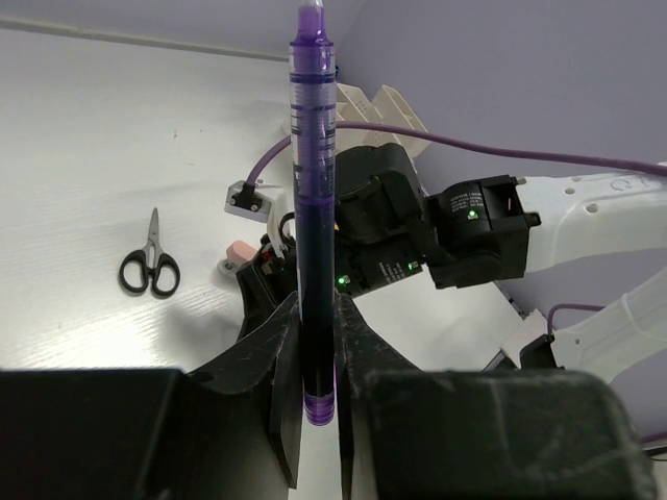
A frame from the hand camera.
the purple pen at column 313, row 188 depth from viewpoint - 3.6 inches
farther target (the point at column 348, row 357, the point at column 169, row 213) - the point at column 169, row 213
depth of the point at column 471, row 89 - 31.1 inches
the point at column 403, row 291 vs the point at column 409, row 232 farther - the point at column 403, row 291
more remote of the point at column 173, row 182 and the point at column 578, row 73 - the point at column 578, row 73
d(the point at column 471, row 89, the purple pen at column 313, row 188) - 31.8 inches
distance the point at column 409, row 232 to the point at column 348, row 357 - 9.2 inches
